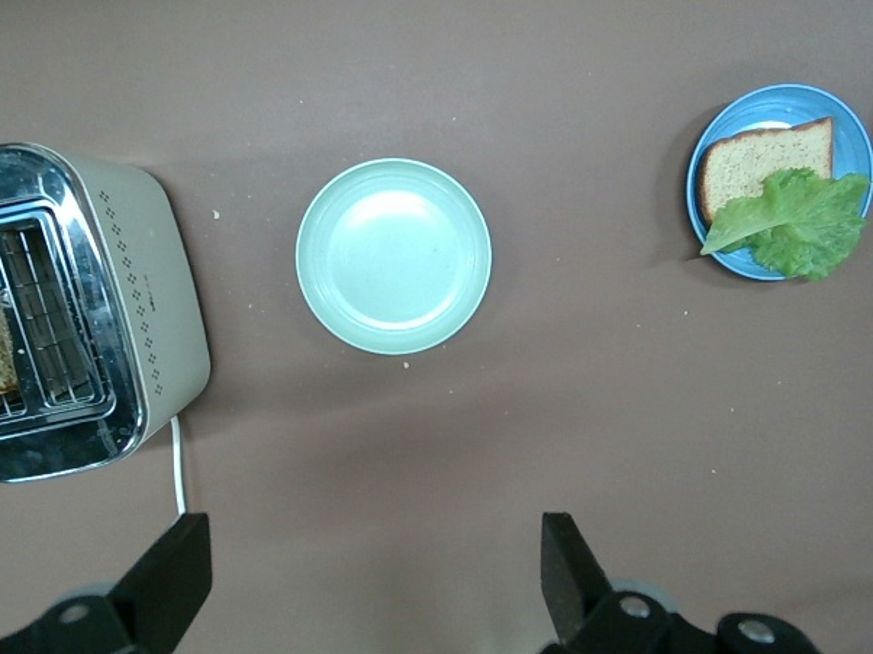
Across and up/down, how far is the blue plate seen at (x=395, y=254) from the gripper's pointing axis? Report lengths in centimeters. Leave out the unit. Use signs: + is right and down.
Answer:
[-1.0, -8.5]
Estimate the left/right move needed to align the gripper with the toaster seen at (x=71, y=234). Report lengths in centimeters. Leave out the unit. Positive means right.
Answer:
-23.6
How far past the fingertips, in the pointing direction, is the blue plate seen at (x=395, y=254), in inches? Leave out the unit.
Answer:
17.0
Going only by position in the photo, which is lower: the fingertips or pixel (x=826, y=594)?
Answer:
Pixel (x=826, y=594).
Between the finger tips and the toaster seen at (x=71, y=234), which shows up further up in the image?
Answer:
The toaster seen at (x=71, y=234).
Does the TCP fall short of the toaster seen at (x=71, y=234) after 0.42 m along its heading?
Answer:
No.
